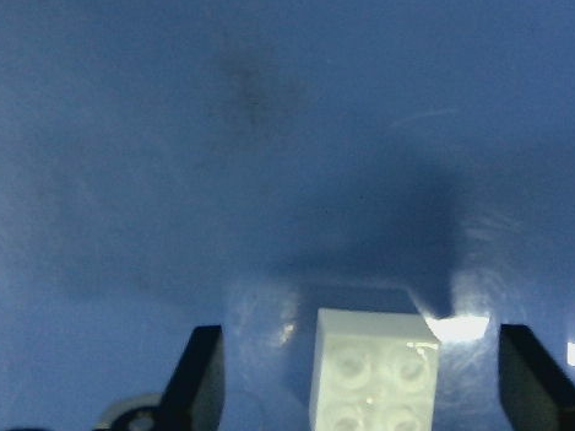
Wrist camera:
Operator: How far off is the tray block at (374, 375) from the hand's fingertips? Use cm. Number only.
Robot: 1.0
